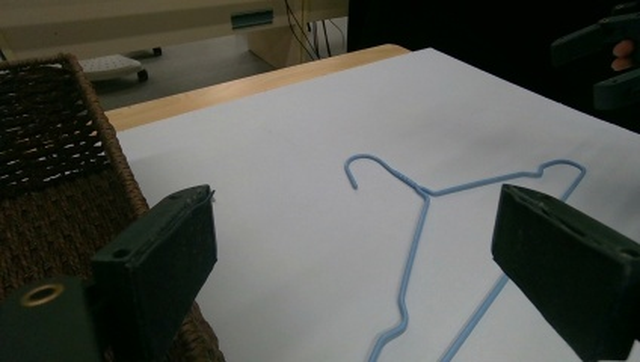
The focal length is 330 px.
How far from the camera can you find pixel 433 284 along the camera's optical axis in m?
0.270

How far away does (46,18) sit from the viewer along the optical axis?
3.426 feet

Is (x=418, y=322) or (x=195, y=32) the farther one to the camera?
(x=195, y=32)

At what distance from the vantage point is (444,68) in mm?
605

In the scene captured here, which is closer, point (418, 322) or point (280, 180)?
point (418, 322)

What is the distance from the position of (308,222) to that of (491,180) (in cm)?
22.0

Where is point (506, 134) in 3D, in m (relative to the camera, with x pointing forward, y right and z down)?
(0.449, 0.256, -0.064)

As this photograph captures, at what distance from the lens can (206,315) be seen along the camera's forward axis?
23.8 centimetres

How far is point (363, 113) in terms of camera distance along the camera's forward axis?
1.522ft

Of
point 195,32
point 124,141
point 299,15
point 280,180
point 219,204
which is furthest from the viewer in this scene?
point 299,15

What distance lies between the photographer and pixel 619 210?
1.148ft

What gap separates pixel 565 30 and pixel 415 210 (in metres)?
0.728

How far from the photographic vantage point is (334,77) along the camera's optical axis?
546mm

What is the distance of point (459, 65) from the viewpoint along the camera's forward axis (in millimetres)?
622

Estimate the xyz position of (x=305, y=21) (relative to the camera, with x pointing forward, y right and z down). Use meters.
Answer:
(1.554, -0.070, -0.759)

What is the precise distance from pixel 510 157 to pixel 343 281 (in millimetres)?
286

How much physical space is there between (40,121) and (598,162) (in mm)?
614
